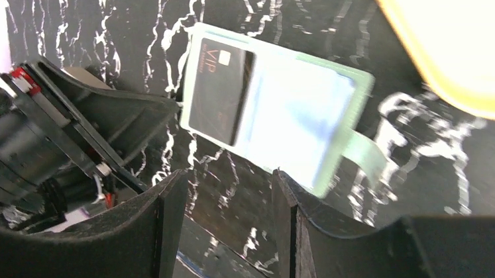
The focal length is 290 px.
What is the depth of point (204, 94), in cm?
26.7
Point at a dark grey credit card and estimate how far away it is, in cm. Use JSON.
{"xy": [225, 61], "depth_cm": 24.9}
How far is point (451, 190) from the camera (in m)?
0.19
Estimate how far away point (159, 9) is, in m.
0.28
